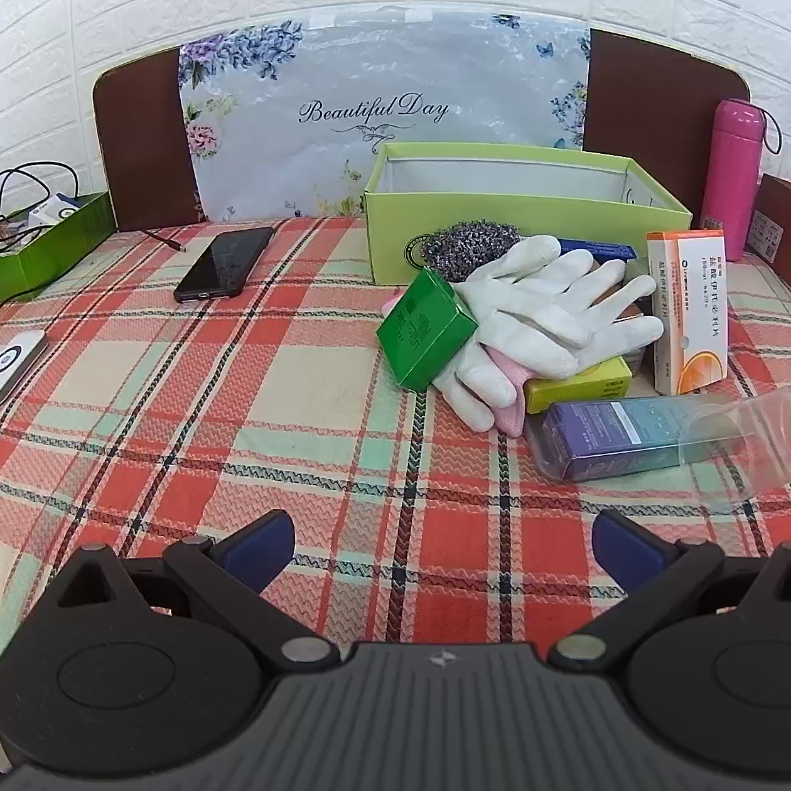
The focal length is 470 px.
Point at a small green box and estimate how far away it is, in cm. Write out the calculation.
Location: (429, 324)
Edges: (391, 367), (455, 293)
Apparent size = sqrt((455 - 391)**2 + (367 - 293)**2) = 98 px
True size ~ 6.4 cm
Distance = focal length * true size / apparent size = 470 * 6.4 / 98 = 30.7 cm
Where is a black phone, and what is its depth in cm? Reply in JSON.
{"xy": [220, 270], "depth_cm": 41.3}
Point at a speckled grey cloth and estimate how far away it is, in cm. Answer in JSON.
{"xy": [461, 248], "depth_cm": 32.7}
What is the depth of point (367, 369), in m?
0.321
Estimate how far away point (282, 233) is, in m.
0.486
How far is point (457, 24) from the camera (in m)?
0.381
